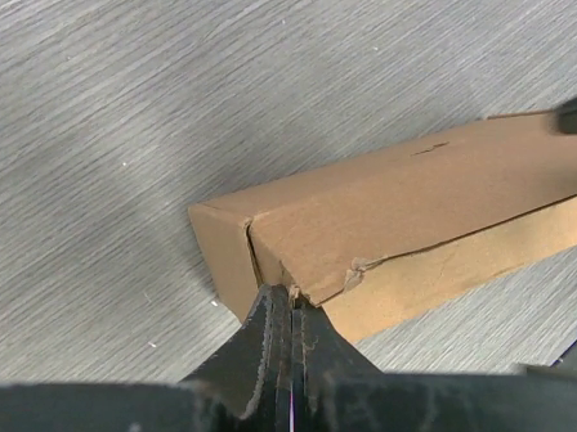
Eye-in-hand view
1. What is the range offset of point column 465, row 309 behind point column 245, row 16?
approximately 4.7 cm
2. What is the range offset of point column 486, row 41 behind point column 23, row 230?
approximately 8.3 cm
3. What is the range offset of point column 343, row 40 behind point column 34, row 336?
approximately 5.0 cm
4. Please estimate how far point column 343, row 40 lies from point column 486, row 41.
approximately 9.5 cm
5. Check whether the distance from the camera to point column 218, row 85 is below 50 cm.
yes
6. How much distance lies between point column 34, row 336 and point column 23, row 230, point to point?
approximately 4.6 cm
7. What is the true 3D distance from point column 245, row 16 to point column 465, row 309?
approximately 20.5 cm
